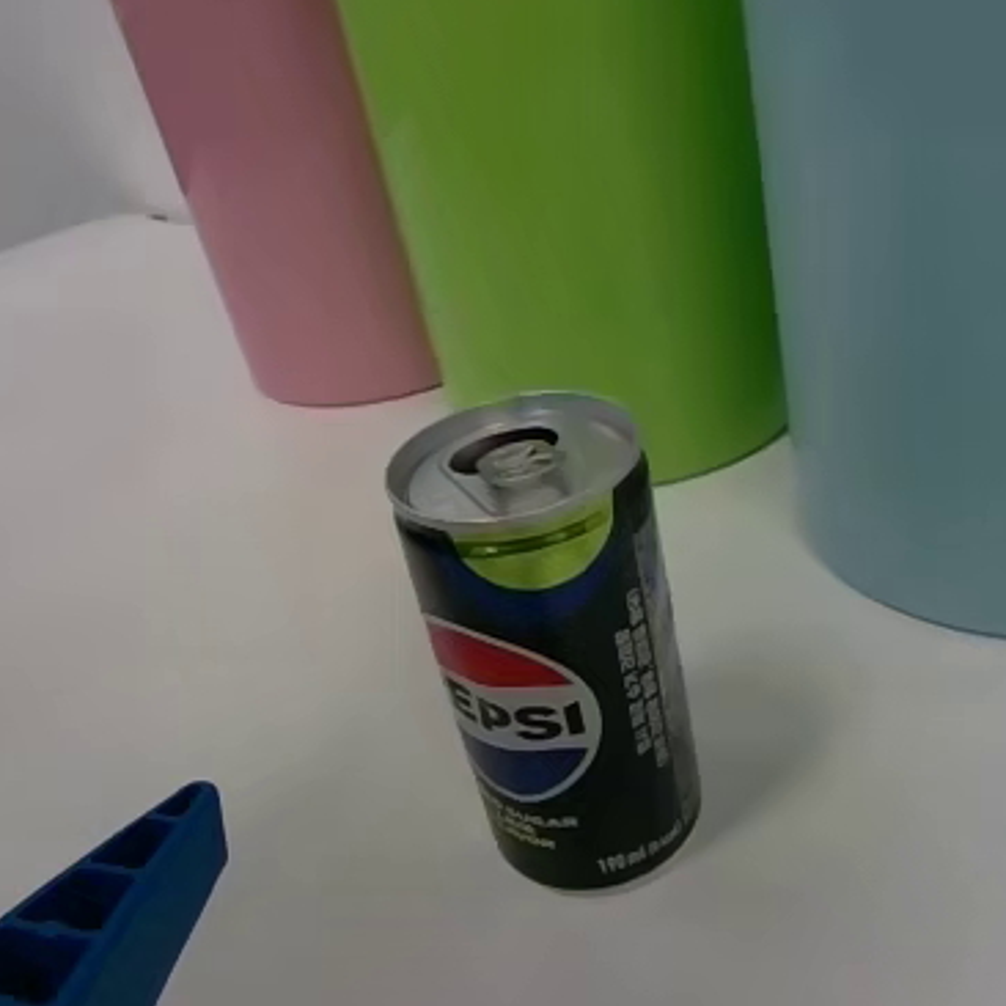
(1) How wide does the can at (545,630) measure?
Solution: approx. 50 mm
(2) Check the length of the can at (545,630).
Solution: approx. 112 mm
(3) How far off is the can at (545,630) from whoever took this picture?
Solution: approx. 208 mm
